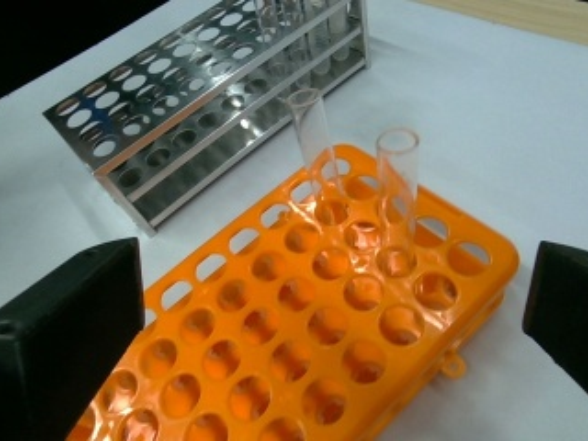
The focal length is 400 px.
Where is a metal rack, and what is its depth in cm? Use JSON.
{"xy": [160, 124], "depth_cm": 25.6}
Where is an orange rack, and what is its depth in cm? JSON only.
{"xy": [293, 344], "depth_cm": 17.7}
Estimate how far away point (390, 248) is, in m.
0.191
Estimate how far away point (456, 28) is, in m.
0.368
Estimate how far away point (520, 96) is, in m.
0.300
